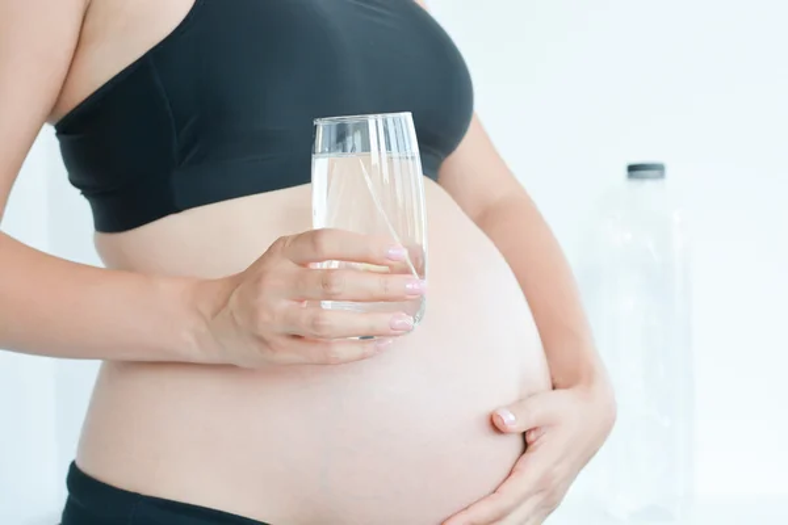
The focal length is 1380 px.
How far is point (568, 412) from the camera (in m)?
0.685
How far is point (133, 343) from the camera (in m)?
0.598
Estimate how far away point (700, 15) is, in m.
1.121
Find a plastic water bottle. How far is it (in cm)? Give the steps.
Location: (644, 345)
Opposite edges: (636, 164), (649, 521)
Size in pixels = √((649 - 636)² + (521 - 164)²) = 357 px
Real size ≈ 30.0 cm
Distance from the camera = focal length · real size / size in pixels = 1380 · 30.0 / 357 = 116.0 cm
